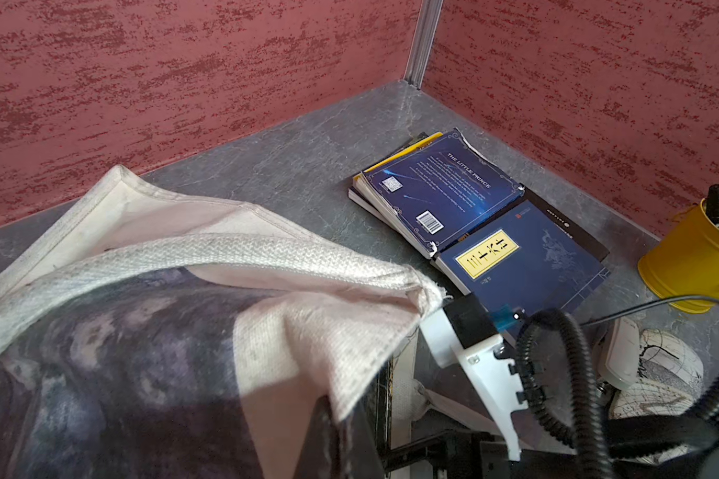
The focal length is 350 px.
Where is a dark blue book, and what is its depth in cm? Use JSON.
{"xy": [443, 187], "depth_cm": 50.5}
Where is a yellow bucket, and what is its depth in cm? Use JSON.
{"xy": [698, 262], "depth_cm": 44.0}
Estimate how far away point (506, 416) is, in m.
0.22
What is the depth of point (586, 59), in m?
0.61
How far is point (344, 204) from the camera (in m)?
0.54
